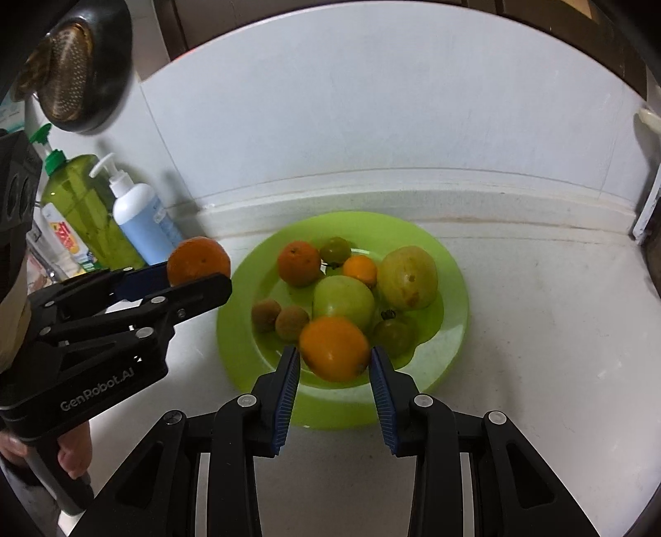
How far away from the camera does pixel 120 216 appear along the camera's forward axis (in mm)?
202

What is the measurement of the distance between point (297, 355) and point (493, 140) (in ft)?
0.902

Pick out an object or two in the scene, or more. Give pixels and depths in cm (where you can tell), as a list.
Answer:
- green plate (450,273): 20.4 cm
- green bottle (83,207)
- smooth orange (335,349): 10.6 cm
- yellow-green pear (409,277): 17.4 cm
- white-and-blue pump bottle (141,219): 21.5 cm
- dark strainer (79,62)

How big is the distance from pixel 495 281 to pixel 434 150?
14.7 centimetres

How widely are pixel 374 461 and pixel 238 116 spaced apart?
1.077ft

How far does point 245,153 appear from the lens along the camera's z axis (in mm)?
247

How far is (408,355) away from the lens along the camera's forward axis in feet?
0.577

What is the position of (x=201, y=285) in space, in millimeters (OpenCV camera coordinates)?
(-68, 1, 118)

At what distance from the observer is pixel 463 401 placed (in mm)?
156

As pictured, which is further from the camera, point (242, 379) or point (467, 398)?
point (242, 379)

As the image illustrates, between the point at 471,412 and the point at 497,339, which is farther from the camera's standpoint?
the point at 497,339

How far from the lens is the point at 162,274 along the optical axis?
13.8 centimetres

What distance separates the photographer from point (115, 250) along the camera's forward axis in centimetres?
23.1

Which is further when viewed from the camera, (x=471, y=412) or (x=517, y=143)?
(x=517, y=143)

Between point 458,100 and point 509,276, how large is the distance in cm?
18.1

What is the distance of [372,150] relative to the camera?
0.237 meters

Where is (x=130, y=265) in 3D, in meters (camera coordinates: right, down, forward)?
(-0.269, -0.024, 0.258)

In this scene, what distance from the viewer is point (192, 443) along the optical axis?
0.060m
